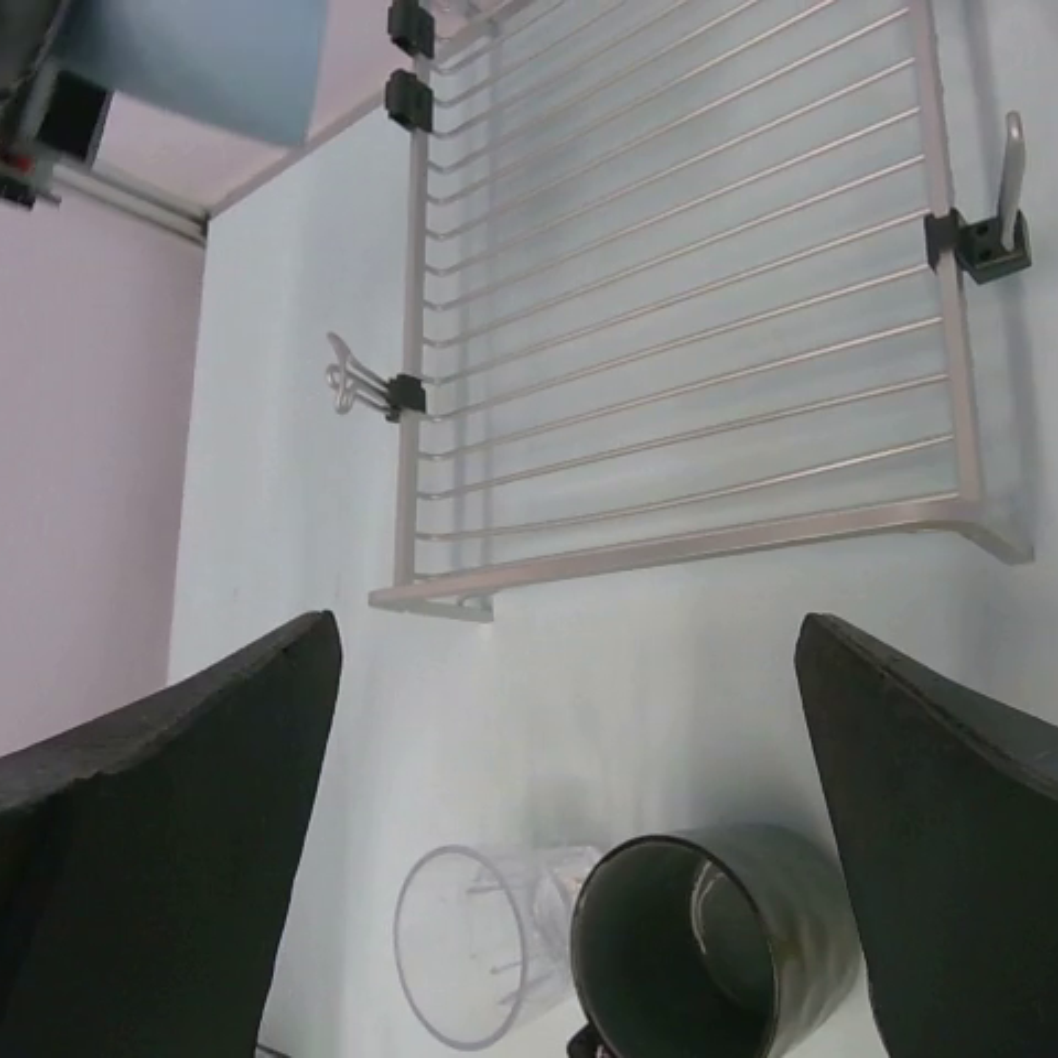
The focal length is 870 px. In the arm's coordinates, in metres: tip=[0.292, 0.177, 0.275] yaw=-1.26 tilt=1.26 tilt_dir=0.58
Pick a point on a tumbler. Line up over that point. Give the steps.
Tumbler: at (488, 951)
Spot straight below the gripper: (994, 705)
Offset right in the image ≈ -0.246 m
Offset up in the image ≈ -0.112 m
Image right, in the arm's axes = (cos(yaw), sin(yaw)) = (cos(-1.26), sin(-1.26)) = (0.306, -0.952)
Image up, in the arm's axes = (-sin(yaw), cos(yaw)) = (0.952, 0.306)
Move = offset right × image right + offset up × image up = -0.246 × (0.306, -0.952) + (-0.112) × (0.952, 0.306) = (-0.182, 0.200) m
New position = tip + move = (0.292, 0.177) + (-0.182, 0.200) = (0.110, 0.377) m
Length of the move = √((-0.182)² + 0.200²) = 0.270 m
Lined up already (within 0.02 m)? 0.270 ≥ 0.02, so no
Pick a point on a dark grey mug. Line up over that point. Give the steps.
Dark grey mug: at (708, 959)
Spot straight below the gripper: (994, 705)
Offset right in the image ≈ -0.133 m
Offset up in the image ≈ -0.106 m
Image right, in the arm's axes = (cos(yaw), sin(yaw)) = (cos(-1.26), sin(-1.26)) = (0.306, -0.952)
Image up, in the arm's axes = (-sin(yaw), cos(yaw)) = (0.952, 0.306)
Move = offset right × image right + offset up × image up = -0.133 × (0.306, -0.952) + (-0.106) × (0.952, 0.306) = (-0.142, 0.094) m
New position = tip + move = (0.292, 0.177) + (-0.142, 0.094) = (0.150, 0.271) m
Length of the move = √((-0.142)² + 0.094²) = 0.170 m
Lined up already (within 0.02 m)? 0.170 ≥ 0.02, so no
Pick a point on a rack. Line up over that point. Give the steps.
Rack: at (697, 309)
Spot straight below the gripper: (994, 705)
Offset right in the image ≈ -0.117 m
Offset up in the image ≈ 0.211 m
Image right, in the arm's axes = (cos(yaw), sin(yaw)) = (cos(-1.26), sin(-1.26)) = (0.306, -0.952)
Image up, in the arm's axes = (-sin(yaw), cos(yaw)) = (0.952, 0.306)
Move = offset right × image right + offset up × image up = -0.117 × (0.306, -0.952) + 0.211 × (0.952, 0.306) = (0.165, 0.176) m
New position = tip + move = (0.292, 0.177) + (0.165, 0.176) = (0.457, 0.353) m
Length of the move = √(0.165² + 0.176²) = 0.241 m
Lined up already (within 0.02 m)? 0.241 ≥ 0.02, so no
